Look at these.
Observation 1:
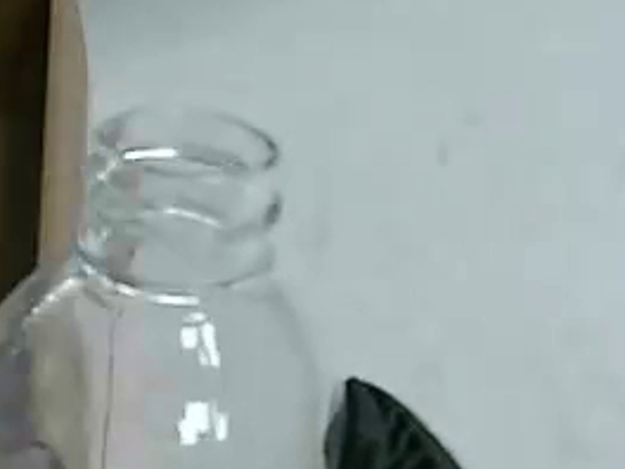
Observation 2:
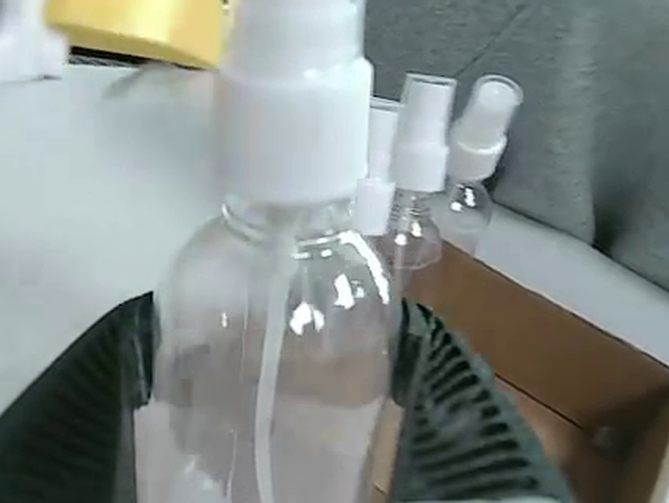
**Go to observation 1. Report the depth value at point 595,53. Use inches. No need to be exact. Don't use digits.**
Fourteen inches.

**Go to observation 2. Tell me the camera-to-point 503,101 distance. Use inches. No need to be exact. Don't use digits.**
Eleven inches.

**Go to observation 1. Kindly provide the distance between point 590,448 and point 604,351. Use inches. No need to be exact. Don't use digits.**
One inch.

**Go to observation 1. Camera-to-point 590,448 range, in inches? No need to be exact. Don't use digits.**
Eleven inches.

